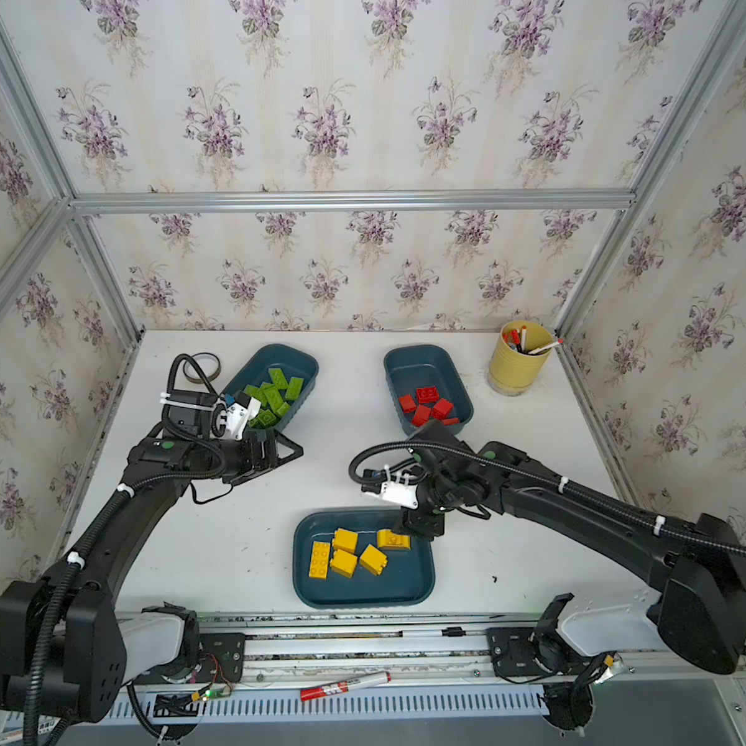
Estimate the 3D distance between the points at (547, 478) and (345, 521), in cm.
43.1
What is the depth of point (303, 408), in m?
1.077
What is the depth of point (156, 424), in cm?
65.4
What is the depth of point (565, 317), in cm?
125.1
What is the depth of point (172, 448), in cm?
59.2
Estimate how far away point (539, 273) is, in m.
1.168
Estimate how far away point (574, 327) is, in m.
1.249
